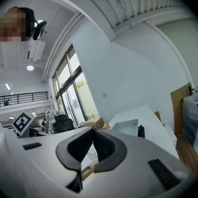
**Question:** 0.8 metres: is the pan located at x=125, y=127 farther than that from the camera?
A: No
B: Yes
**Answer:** A

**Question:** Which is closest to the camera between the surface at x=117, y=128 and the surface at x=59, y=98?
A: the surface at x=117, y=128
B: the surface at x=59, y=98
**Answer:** A

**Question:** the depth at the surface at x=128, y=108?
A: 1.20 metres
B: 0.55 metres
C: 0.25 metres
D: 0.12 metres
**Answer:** A

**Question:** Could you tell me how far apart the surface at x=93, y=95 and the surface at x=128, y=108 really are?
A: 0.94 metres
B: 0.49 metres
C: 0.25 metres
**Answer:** A

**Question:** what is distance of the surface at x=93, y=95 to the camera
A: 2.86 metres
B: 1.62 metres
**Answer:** B

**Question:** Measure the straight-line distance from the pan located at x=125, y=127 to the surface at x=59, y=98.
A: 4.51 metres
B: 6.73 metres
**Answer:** A

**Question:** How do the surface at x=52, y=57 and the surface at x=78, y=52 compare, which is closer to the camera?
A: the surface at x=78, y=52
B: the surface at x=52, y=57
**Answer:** A

